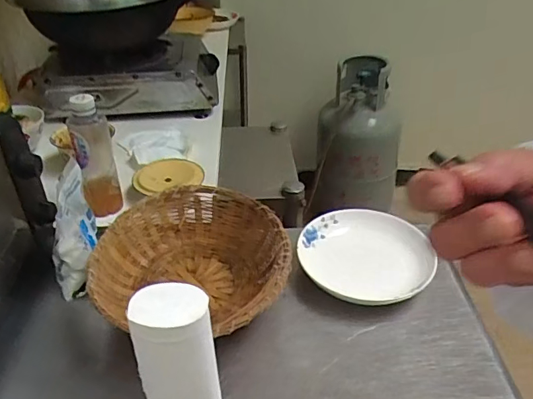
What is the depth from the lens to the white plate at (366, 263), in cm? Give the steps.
Opposite edges: (297, 257), (437, 257)
Real size across the line of sight ≈ 19.6 cm
Size in pixels = 437 − 297 = 140 px
Focal length ≈ 480 px
Distance from the camera = focal length × real size / size in pixels = 480 × 19.6 / 140 = 67.2 cm
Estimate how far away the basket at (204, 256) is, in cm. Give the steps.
Opposite edges: (87, 263), (292, 263)
Real size across the line of sight ≈ 25.8 cm
Size in pixels = 292 − 87 = 205 px
Distance from the camera = focal length × real size / size in pixels = 480 × 25.8 / 205 = 60.4 cm
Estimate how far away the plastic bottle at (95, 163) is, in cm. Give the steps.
Opposite edges: (79, 93), (109, 216)
Real size across the line of sight ≈ 18.6 cm
Size in pixels = √((109 − 79)² + (216 − 93)²) = 127 px
Distance from the camera = focal length × real size / size in pixels = 480 × 18.6 / 127 = 70.3 cm
